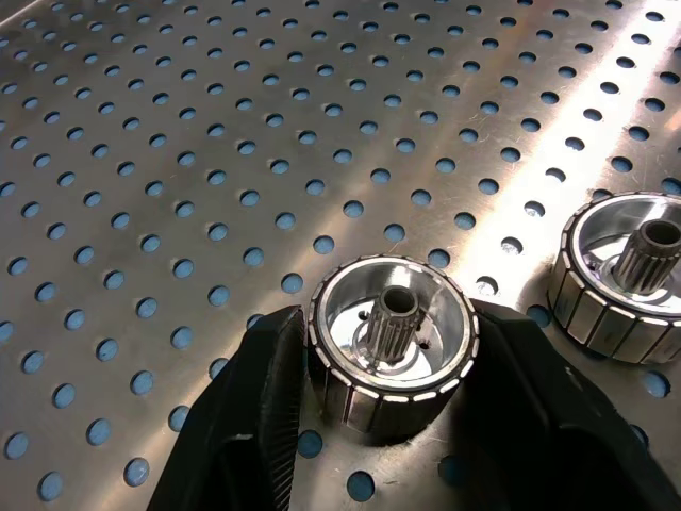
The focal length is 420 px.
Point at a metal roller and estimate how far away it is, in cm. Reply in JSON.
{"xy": [392, 339], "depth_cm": 8.5}
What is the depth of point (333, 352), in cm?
8.7
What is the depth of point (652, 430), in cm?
9.7
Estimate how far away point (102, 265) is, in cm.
12.7
